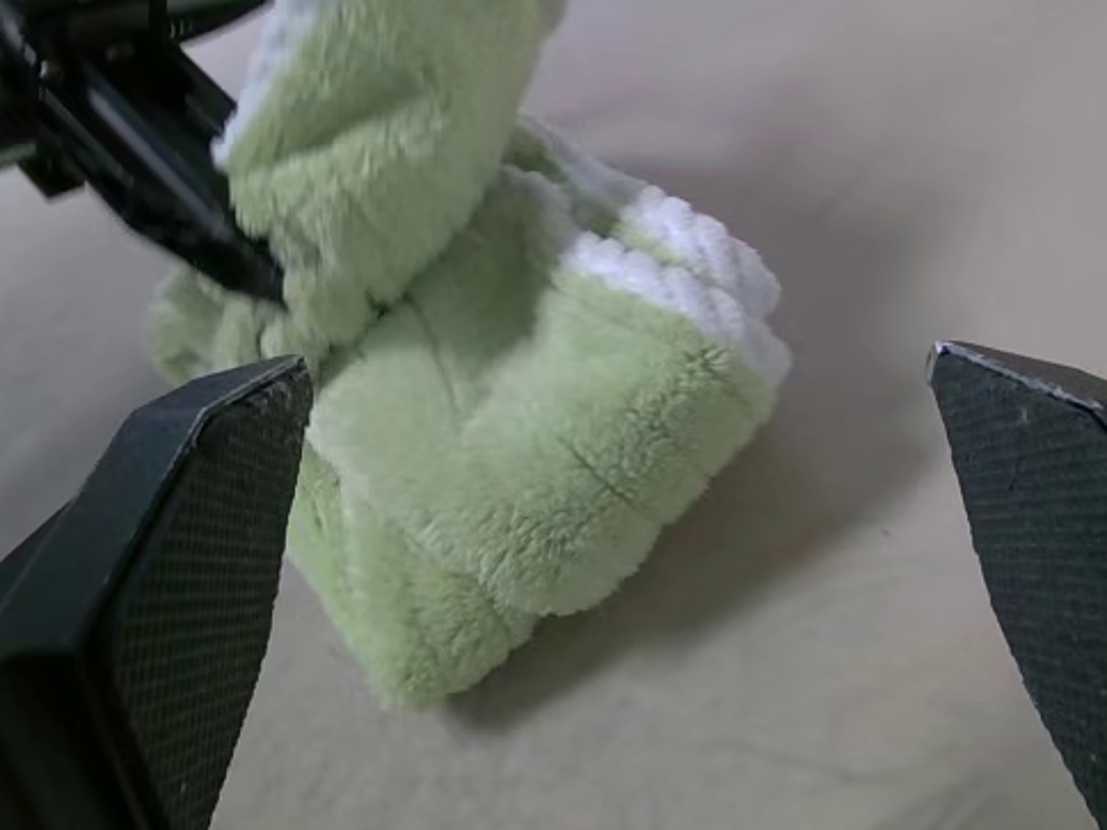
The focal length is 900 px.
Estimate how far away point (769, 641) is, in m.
0.153
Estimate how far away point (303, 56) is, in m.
0.156
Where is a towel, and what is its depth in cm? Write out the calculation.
Location: (543, 350)
Edges: (266, 25), (631, 570)
Size in pixels = √((631 - 266)² + (570 - 25)²) = 656 px
Physical size ≈ 11.6 cm
Depth = focal length · physical size / size in pixels = 900 · 11.6 / 656 = 15.9 cm
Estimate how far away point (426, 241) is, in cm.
17.3
